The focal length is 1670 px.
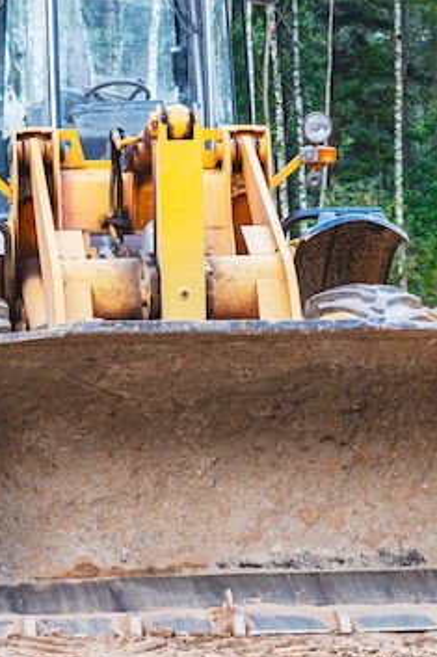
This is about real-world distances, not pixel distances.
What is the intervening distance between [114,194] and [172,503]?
4.71 ft

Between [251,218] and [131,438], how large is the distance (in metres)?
1.31

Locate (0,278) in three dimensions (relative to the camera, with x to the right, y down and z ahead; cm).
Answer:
(-91, -21, 703)

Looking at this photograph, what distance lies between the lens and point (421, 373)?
5.87 metres

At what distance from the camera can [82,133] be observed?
7.23 meters

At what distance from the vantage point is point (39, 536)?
223 inches

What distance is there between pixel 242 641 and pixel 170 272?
144 cm

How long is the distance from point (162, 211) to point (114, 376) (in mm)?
707

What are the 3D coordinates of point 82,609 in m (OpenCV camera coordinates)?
(-0.44, 0.90, 5.44)

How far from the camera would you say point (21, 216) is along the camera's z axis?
678 centimetres

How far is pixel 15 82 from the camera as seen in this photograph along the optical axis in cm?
758

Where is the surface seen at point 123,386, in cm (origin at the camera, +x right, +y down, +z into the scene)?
(-32, 20, 573)

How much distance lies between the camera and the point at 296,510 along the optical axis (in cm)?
583

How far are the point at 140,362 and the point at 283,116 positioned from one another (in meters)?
31.8

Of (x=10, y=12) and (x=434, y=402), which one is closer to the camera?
(x=434, y=402)

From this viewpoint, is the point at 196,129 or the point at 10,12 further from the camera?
the point at 10,12

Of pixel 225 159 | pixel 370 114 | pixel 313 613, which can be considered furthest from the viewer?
pixel 370 114

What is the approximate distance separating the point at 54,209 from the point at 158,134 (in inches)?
29.3

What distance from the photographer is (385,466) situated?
5.91 metres

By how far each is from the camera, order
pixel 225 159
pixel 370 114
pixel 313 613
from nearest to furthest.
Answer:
1. pixel 313 613
2. pixel 225 159
3. pixel 370 114

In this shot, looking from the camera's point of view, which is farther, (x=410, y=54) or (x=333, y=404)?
(x=410, y=54)

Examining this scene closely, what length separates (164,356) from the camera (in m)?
5.65

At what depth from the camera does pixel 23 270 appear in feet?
22.4
